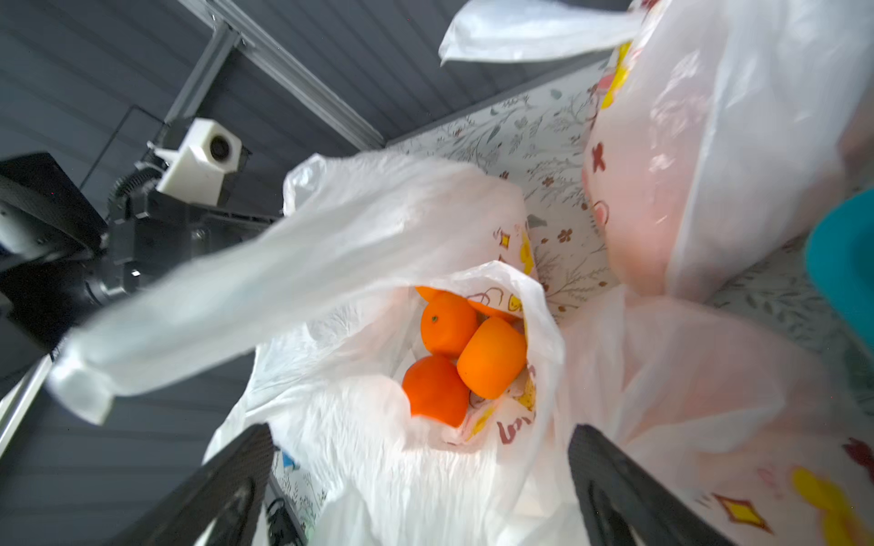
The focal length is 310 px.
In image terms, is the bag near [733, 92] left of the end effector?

No

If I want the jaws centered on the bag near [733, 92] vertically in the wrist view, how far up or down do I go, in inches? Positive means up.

+3.7

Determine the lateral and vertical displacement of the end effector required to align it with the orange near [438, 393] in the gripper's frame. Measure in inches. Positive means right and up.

+0.5, -6.2

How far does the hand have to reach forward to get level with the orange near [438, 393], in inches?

6.5

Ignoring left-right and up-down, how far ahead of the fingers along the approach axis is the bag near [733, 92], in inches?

4.7

